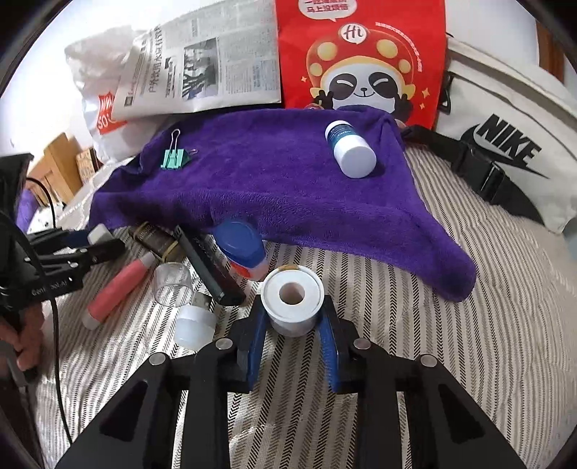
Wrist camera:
Query: After img = np.fliplr(img), which side of the teal binder clip is the white tape roll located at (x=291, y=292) on, left or right?
A: left
B: right
Result: A
Query: In Hebrew reading order, which of the teal binder clip or the white tape roll would be read first?
A: the teal binder clip
B: the white tape roll
Result: B
